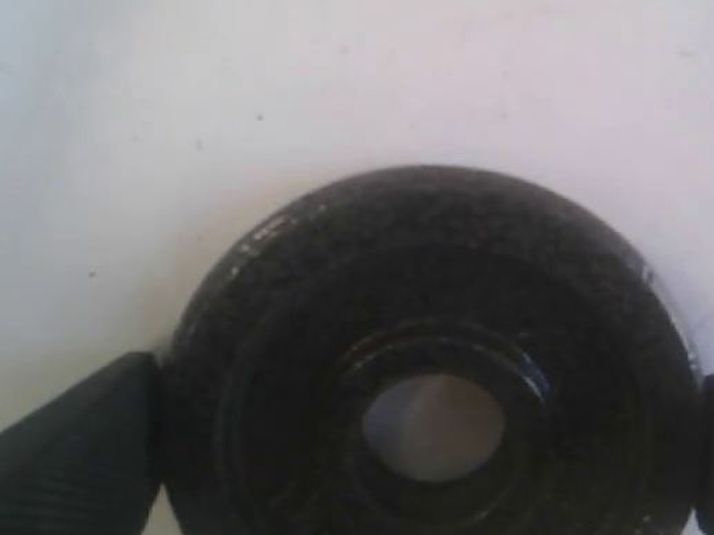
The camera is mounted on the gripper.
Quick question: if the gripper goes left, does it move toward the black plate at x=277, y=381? yes
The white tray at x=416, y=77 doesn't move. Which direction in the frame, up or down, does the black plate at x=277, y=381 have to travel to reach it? up
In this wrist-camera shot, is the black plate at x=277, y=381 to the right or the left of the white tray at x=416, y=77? left
